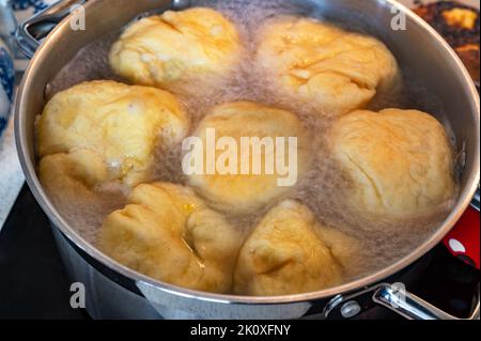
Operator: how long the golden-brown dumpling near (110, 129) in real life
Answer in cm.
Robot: My estimate is 9.0 centimetres.
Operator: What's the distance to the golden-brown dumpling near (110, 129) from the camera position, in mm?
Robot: 509 millimetres, roughly.
